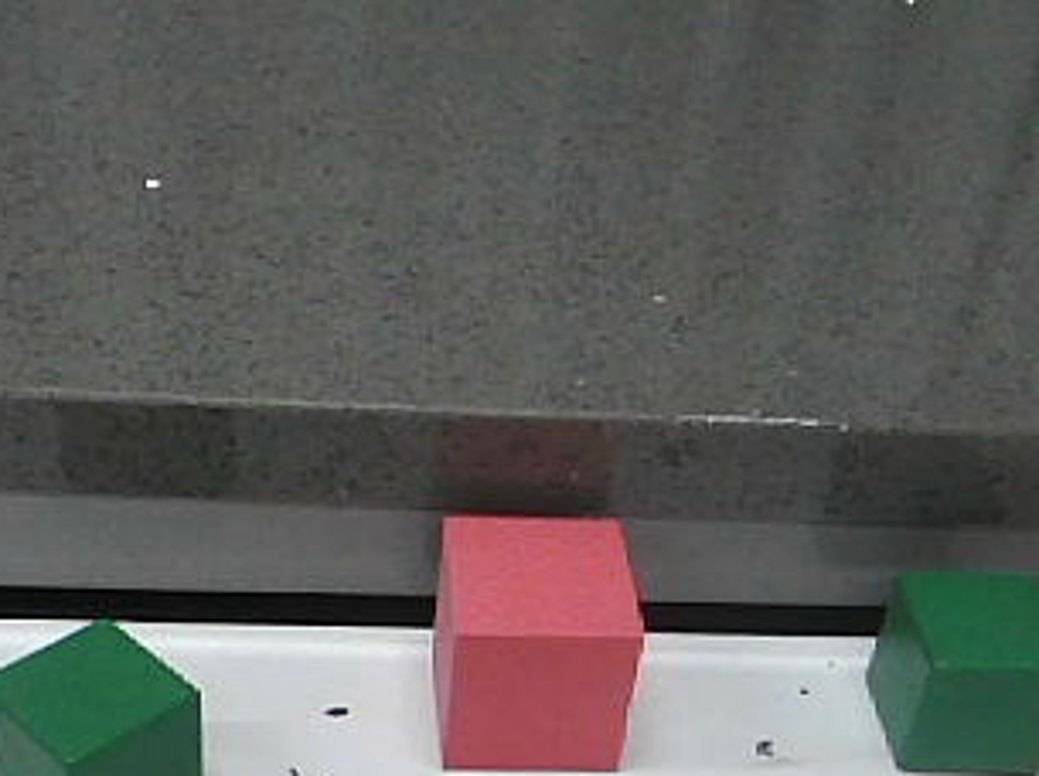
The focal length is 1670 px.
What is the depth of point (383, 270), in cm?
60.6
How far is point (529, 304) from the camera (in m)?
0.593
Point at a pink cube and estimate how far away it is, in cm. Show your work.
Location: (539, 607)
Edges: (538, 519), (538, 767)
Size in the image = 767 - 519 = 248 px
Physical size ≈ 8.1 cm
Distance from the camera = focal length × physical size / size in the image = 1670 × 8.1 / 248 = 54.5 cm
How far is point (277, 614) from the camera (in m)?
0.598
